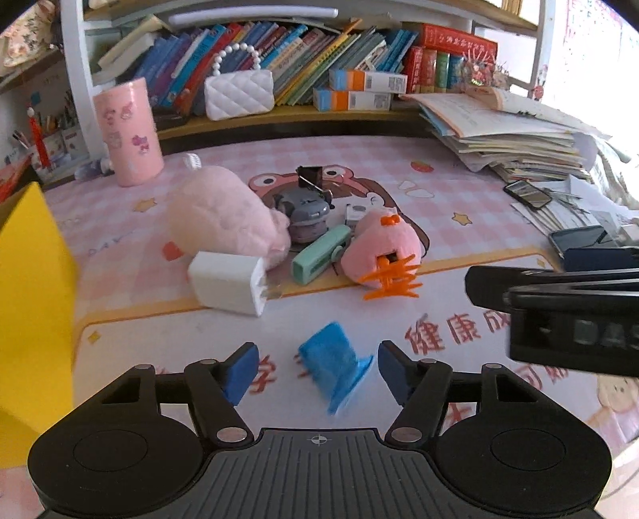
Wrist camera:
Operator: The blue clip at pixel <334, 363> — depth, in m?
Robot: Looks like 0.180m.
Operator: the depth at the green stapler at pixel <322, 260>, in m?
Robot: It's about 0.249m away.
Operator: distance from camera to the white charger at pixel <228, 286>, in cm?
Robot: It's 20.7cm away.
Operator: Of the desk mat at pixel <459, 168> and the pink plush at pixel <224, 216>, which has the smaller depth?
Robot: The closer one is the pink plush.
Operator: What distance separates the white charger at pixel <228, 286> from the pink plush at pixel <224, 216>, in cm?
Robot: The distance is about 5.3cm.
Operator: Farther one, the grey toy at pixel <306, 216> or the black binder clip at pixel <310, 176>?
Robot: I'd go with the black binder clip.
